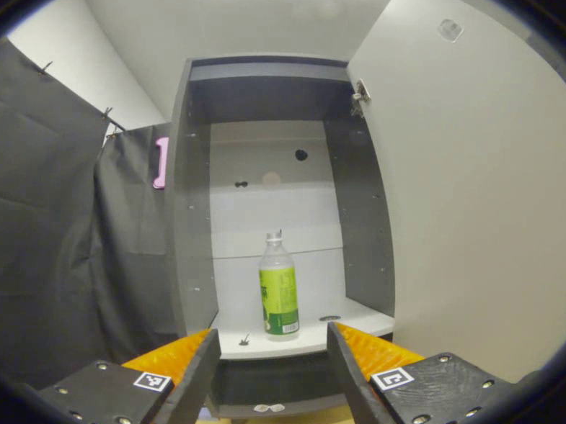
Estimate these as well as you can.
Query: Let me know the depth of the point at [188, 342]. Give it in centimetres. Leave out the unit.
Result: 11.3
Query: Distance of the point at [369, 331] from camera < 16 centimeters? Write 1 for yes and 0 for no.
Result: 0
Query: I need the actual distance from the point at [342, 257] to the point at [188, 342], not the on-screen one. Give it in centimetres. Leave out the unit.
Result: 59.2
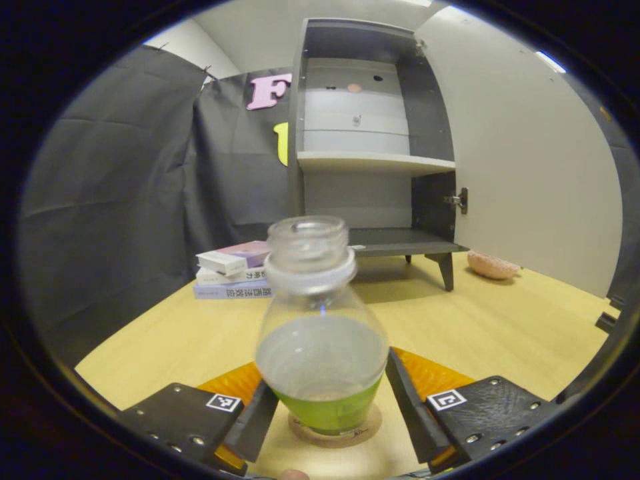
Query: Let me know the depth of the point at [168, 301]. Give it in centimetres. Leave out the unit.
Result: 45.0
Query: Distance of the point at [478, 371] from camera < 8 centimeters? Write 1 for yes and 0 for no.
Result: 0
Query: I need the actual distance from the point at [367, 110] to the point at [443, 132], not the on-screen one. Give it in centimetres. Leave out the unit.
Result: 32.8
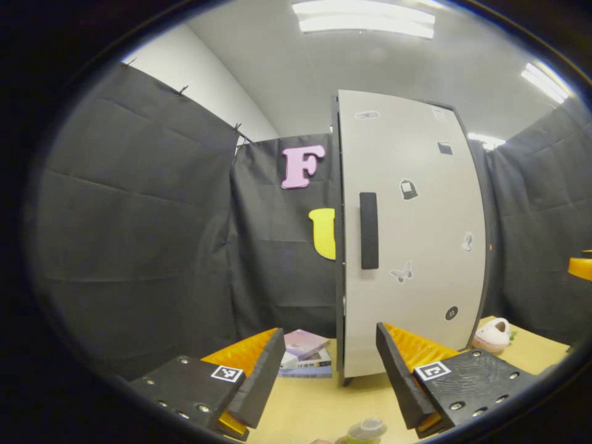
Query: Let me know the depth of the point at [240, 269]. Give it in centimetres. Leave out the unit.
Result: 113.0
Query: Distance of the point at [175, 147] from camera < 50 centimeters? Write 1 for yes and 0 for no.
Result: 0
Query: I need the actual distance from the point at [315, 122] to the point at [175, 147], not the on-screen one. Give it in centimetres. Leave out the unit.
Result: 278.7
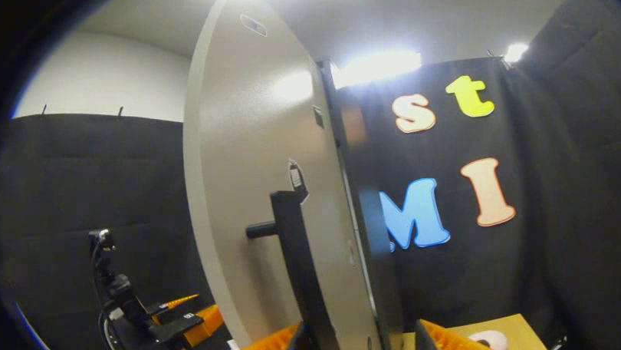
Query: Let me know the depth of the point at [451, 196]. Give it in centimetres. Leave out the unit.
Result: 80.5
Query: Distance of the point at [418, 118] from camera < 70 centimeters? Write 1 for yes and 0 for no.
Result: 0
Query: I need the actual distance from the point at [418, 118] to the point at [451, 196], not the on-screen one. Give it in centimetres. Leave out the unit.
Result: 40.6
